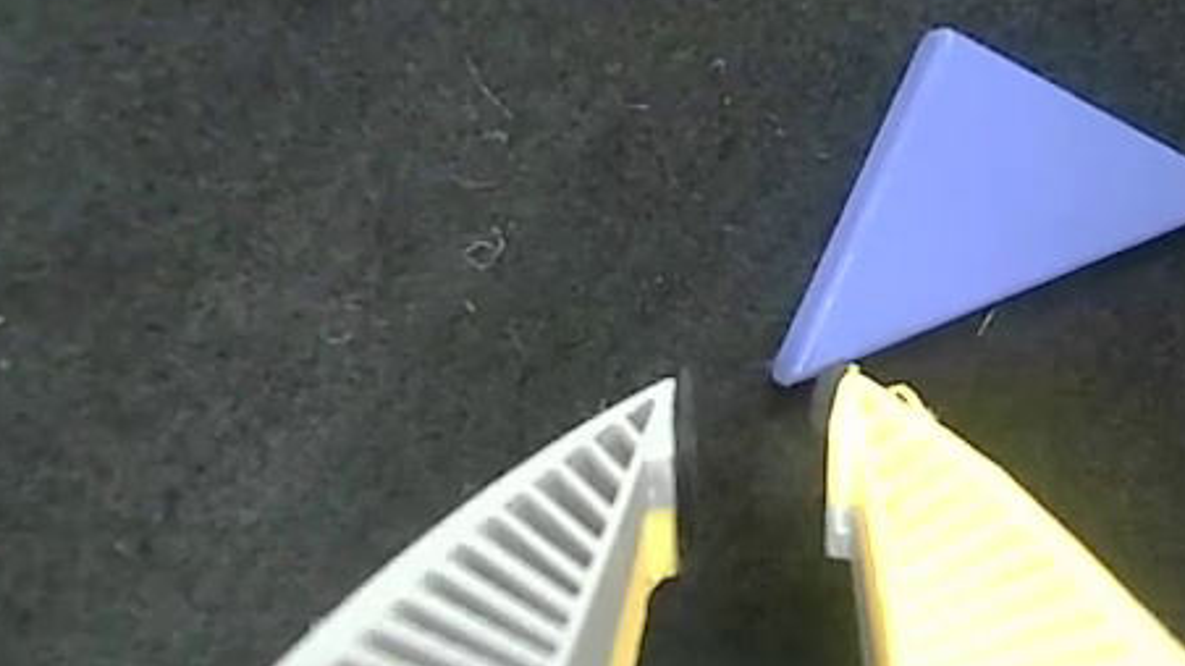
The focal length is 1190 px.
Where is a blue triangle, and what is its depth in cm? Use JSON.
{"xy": [1000, 184], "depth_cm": 14.9}
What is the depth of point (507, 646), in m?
0.090
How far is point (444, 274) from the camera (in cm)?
14.3
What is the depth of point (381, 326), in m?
0.141
